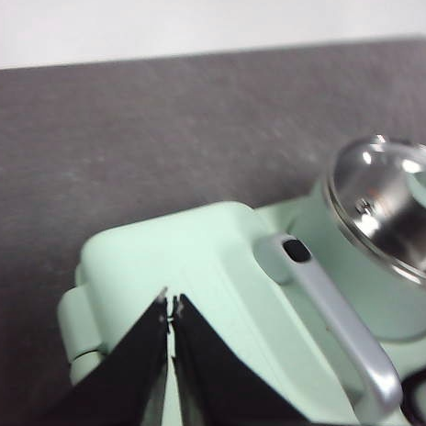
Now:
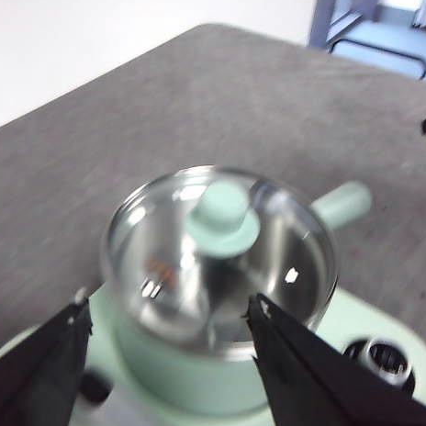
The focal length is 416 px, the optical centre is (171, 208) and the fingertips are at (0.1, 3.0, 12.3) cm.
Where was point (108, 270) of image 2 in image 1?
[328, 182]
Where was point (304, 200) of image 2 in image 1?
out of view
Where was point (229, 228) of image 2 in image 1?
out of view
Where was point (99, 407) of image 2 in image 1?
[299, 264]
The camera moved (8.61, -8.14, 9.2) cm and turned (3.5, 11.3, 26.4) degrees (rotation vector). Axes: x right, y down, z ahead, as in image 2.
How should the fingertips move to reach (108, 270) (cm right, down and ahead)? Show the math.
Same point in image 1: (328, 182)
Lens distortion: small
Corrected for the turn = (328, 182) rotated by (-3.5, -11.3, -26.4) degrees = (221, 162)
Disparity in x = 221 - 108 = 113 px
Pixels from centre = 221 - 171 = 50 px
Depth = (focal length * move right - pixels from centre * move ahead) / disparity = (416 * 8.61 - 50 * 9.2) / 113 = (3581.76 - 460) / 113 = 3121.76 / 113 = 27.6 cm
Right of the camera = (x - centre x) * depth / focal length = (108 - 171) * 27.6 / 416 = -4.2 cm
Down from the camera = (y - centre y) * depth / focal length = (270 - 208) * 27.6 / 416 = 4.1 cm
Offset = (right, down, depth) - fingertips = (-4.2, 4.1, 27.6) - (0.1, 3.0, 12.3) = (-4.3, 1.1, 15.3) cm
Between the fingers? no
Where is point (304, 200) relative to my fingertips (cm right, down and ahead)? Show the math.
Same point in image 1: out of view, so can't triangulate
Estimated depth ~ 31.7 cm
Right of the camera = (x - centre x) * depth / focal length = (304 - 171) * 31.7 / 416 = 10.1 cm
Down from the camera = (y - centre y) * depth / focal length = (200 - 208) * 31.7 / 416 = -0.6 cm
Offset = (right, down, depth) - fingertips = (10.1, -0.6, 31.7) - (0.1, 3.0, 12.3) = (10.0, -3.6, 19.4) cm
Between the fingers? no
